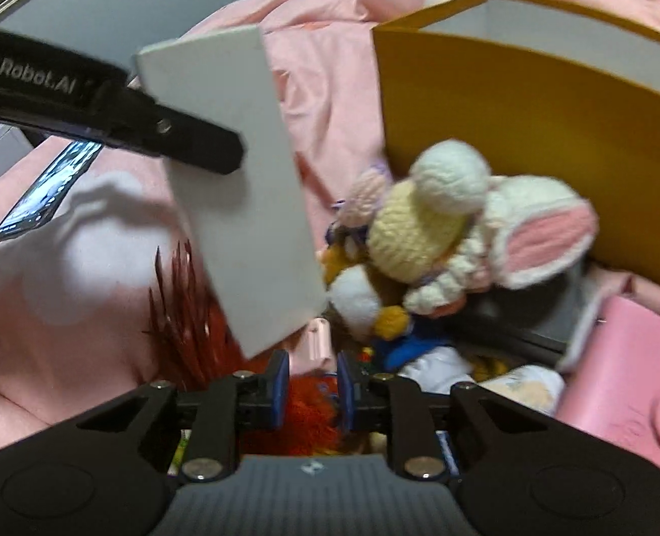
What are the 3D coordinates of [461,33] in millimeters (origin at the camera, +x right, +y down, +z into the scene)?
(125, -218, 289)

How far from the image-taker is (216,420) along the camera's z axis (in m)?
0.071

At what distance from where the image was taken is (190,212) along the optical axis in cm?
13.8

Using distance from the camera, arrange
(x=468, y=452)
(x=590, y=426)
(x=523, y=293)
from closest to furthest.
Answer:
(x=468, y=452) → (x=590, y=426) → (x=523, y=293)

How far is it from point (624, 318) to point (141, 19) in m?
1.447

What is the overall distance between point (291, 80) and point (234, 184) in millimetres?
180

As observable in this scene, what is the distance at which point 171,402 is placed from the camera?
0.261 feet

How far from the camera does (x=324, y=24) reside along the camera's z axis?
41.7 cm

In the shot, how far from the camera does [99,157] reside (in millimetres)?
233

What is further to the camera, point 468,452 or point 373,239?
point 373,239

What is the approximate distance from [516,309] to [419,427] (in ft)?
0.427

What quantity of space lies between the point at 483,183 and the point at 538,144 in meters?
0.081

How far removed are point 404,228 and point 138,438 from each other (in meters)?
0.132

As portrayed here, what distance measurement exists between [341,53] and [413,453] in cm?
36.4

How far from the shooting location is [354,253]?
19.9cm

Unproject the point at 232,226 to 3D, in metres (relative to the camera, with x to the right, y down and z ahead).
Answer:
(-0.040, -0.017, 0.151)

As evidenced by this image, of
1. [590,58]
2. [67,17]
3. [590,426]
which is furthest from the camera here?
[67,17]

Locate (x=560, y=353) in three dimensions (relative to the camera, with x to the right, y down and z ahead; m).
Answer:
(0.120, 0.044, 0.166)

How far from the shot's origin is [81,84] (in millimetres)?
76

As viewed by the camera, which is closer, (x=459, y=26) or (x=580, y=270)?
(x=580, y=270)

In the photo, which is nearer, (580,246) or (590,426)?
(590,426)

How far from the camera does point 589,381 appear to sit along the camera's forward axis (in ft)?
0.476

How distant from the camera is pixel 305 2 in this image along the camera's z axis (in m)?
0.437
